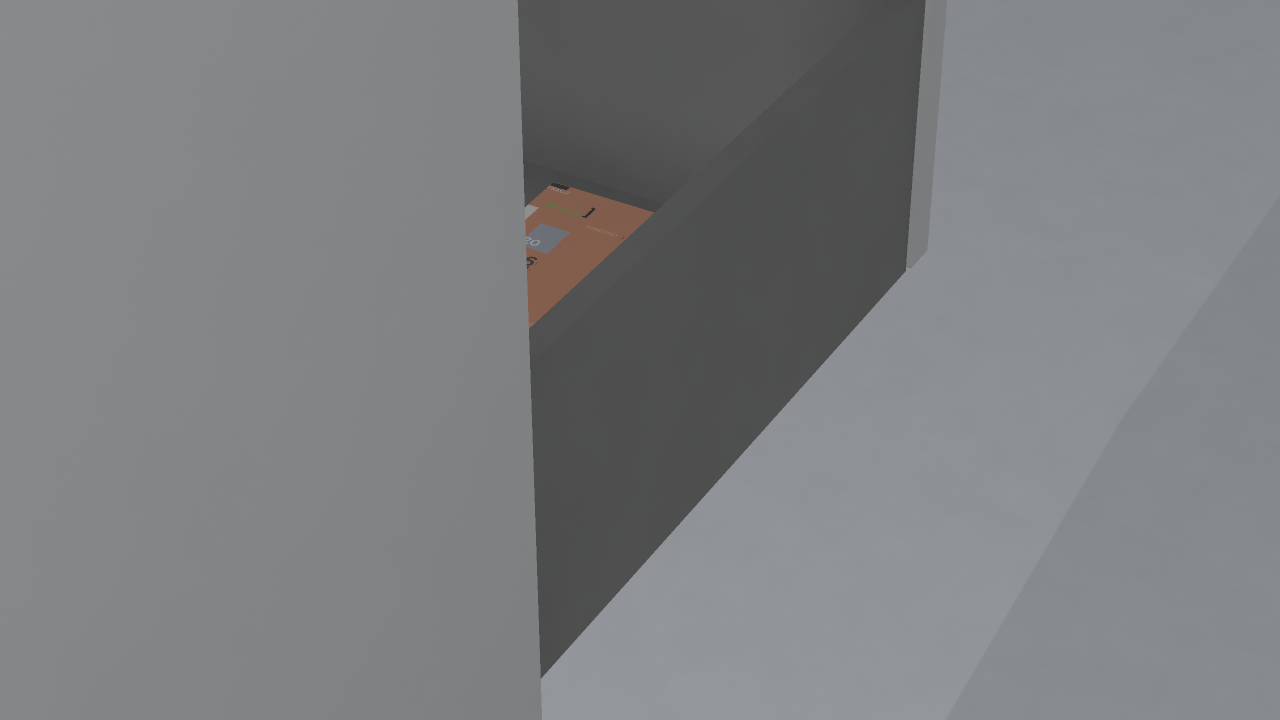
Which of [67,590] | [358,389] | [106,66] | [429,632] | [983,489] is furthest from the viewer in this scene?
[983,489]

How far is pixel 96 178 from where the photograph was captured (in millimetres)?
402

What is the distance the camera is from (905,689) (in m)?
2.360

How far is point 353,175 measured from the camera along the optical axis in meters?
0.469

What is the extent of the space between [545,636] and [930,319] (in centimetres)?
225.1

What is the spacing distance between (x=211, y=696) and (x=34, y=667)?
59 mm

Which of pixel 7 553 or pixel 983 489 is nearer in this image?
pixel 7 553

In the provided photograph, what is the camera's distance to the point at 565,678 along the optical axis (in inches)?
93.41

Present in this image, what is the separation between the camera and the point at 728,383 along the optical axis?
701 mm

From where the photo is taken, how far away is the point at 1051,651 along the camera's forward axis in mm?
2403

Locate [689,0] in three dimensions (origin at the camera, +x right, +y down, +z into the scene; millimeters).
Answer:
(16, -114, 783)

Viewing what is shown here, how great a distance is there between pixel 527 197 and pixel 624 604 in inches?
64.99

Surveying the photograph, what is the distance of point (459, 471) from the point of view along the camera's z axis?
54.3cm

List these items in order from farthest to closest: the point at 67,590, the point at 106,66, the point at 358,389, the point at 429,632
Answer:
the point at 429,632 > the point at 358,389 > the point at 67,590 > the point at 106,66

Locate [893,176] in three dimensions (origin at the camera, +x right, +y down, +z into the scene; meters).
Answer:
(0.079, -0.057, 0.768)

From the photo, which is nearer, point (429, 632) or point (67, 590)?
point (67, 590)

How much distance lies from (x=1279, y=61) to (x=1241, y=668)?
123.8 centimetres

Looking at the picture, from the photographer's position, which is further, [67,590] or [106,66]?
[67,590]

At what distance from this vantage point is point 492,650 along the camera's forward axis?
58.5 cm

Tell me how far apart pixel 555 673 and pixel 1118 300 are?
90.3cm

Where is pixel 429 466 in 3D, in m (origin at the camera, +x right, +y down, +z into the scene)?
(-0.045, 0.023, 0.530)

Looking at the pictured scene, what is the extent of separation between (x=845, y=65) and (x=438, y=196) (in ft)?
0.772

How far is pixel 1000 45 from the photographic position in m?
3.397
